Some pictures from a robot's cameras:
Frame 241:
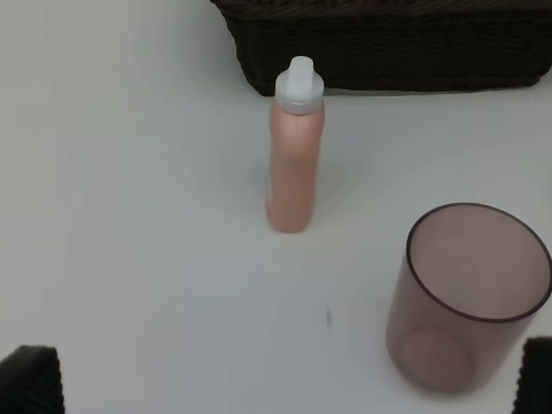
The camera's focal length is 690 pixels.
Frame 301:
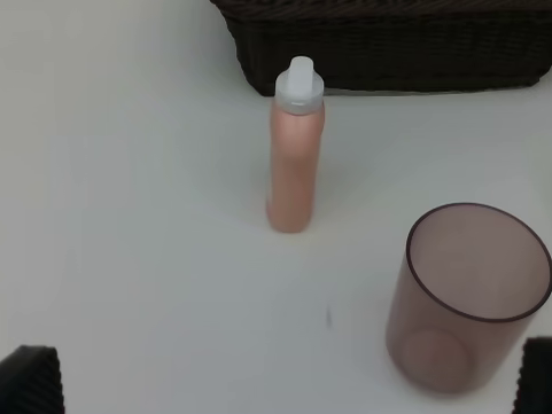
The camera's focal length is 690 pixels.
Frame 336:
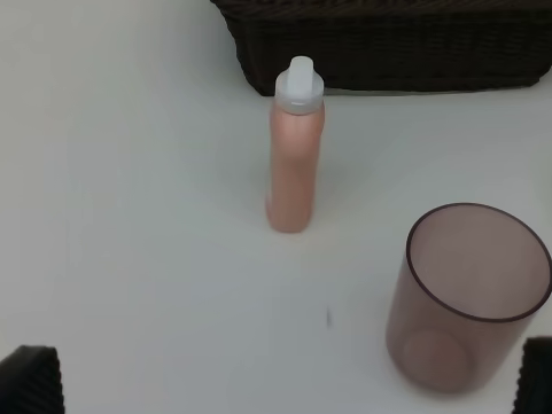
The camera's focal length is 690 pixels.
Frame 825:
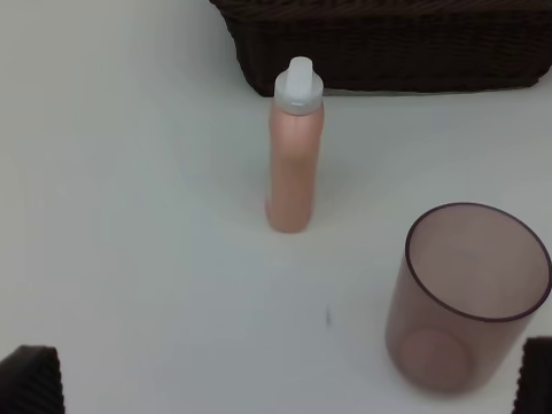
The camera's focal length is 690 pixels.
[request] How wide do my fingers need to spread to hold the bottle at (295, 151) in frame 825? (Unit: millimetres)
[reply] 29
